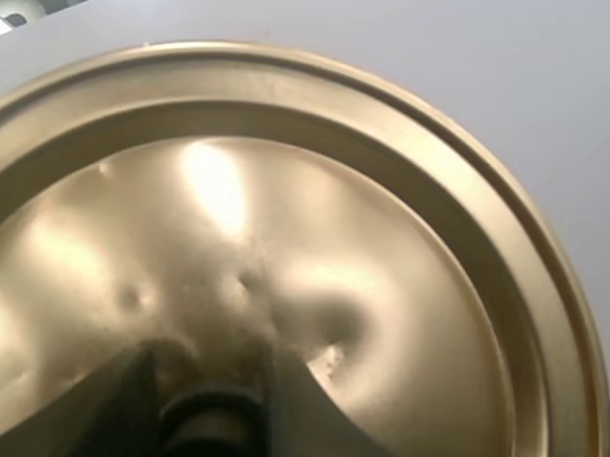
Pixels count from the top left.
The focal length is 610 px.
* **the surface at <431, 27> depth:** 47 cm
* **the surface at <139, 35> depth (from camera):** 43 cm
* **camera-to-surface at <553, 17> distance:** 49 cm
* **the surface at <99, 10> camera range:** 43 cm
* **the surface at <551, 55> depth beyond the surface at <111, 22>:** 7 cm
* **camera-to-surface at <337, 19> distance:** 46 cm
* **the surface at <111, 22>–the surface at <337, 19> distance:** 17 cm
